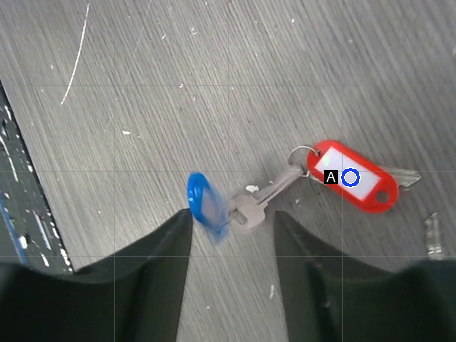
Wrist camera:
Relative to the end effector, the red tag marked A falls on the right.
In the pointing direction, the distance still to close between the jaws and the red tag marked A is 0.017 m.
